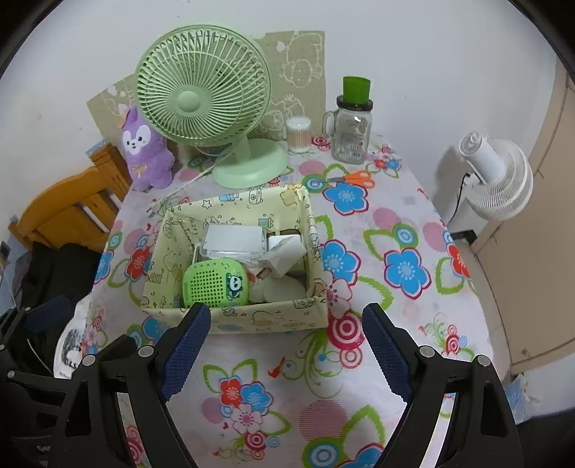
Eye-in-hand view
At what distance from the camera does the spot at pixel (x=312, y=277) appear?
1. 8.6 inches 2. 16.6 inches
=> 1. 8.6 inches
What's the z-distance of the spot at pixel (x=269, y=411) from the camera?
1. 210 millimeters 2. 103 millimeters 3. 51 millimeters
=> 1. 210 millimeters
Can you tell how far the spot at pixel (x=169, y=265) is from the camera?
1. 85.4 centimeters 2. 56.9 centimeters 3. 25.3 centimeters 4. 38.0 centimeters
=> 3. 25.3 centimeters
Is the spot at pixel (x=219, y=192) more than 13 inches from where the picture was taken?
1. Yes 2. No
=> 1. Yes
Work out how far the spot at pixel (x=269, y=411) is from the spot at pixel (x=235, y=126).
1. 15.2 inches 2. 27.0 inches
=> 1. 15.2 inches
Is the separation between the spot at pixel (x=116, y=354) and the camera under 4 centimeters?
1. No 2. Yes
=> 1. No
